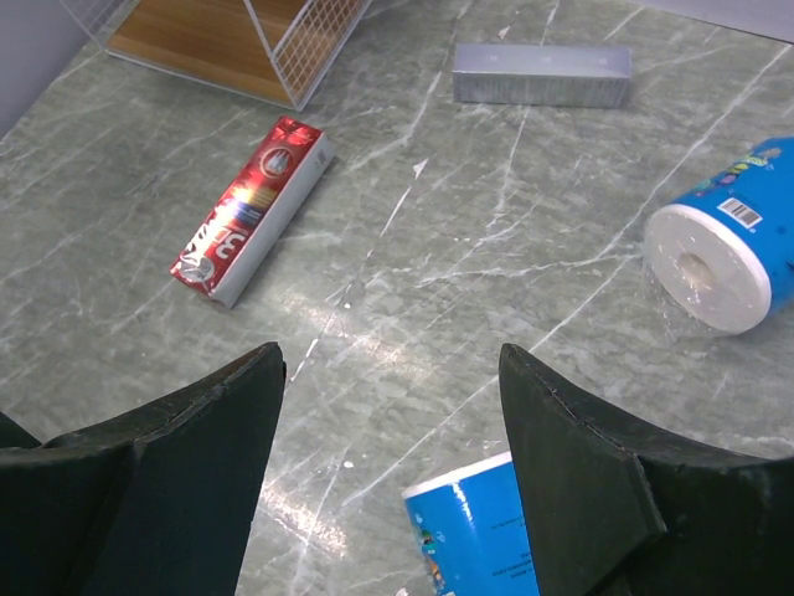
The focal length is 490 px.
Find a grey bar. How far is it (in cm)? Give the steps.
Pixel: (491, 73)
Edge pixels: (453, 73), (629, 78)
Span in the image = √((629 - 453)² + (78 - 73)²) = 176 px
Real span ≈ 16.7 cm
Distance = focal length × real span / span in the image = 490 × 16.7 / 176 = 46.5 cm
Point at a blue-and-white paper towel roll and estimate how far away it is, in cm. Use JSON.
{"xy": [467, 514], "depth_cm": 29.3}
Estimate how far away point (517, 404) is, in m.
0.121
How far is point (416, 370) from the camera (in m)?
0.434
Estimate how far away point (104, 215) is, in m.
0.540
